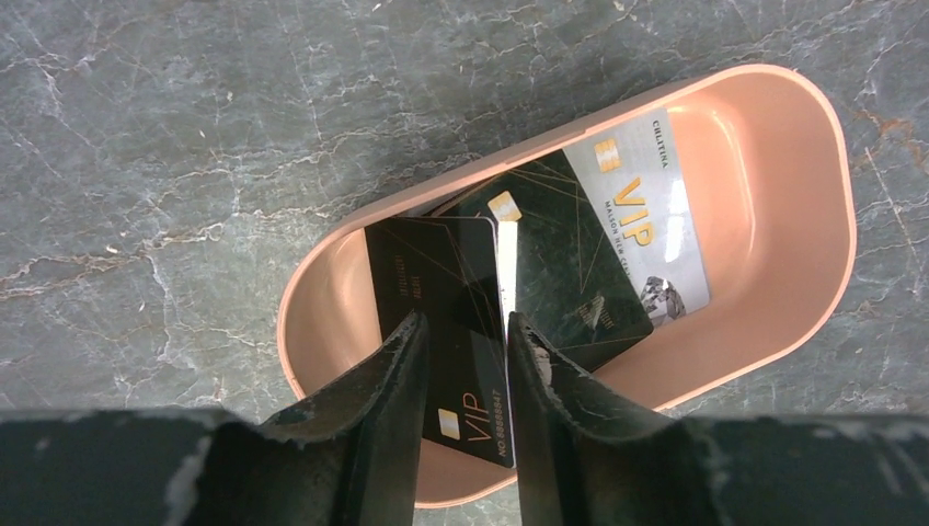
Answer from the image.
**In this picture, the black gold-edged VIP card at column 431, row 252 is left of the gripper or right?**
Left

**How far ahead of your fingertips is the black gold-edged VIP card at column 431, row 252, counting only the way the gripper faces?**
Roughly 0.8 inches

